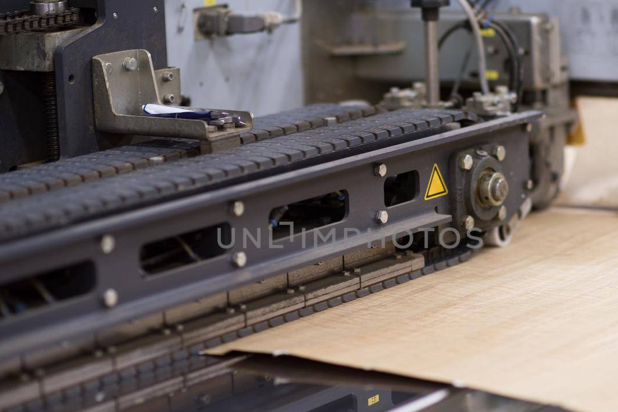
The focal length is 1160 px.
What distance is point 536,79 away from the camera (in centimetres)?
219

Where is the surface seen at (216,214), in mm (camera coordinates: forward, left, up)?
(1445, 115, -10)

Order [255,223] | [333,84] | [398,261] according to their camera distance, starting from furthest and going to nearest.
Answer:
[333,84], [398,261], [255,223]

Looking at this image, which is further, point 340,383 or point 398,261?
point 398,261

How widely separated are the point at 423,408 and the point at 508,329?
0.27 meters

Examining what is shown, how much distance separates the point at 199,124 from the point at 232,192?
198 mm

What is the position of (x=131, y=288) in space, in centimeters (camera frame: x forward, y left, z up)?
(136, 21, -10)

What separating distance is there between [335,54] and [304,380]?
1065 millimetres

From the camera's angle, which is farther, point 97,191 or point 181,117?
point 181,117

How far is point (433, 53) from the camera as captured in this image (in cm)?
208

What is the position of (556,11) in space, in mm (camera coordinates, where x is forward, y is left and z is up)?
(2273, -487, 383)

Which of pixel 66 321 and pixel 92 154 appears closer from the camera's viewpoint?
pixel 66 321

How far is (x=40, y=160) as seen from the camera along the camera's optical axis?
177 cm

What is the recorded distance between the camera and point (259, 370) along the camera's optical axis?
1471 millimetres

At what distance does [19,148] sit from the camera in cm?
176

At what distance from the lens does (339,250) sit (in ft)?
5.28

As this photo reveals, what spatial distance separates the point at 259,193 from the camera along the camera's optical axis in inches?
58.9

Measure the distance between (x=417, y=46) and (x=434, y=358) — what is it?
3.46 feet

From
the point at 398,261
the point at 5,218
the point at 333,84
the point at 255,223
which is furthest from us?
the point at 333,84

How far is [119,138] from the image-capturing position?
1.75m

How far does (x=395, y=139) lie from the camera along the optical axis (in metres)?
1.75

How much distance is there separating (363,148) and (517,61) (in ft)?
1.91

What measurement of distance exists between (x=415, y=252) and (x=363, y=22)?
2.29ft
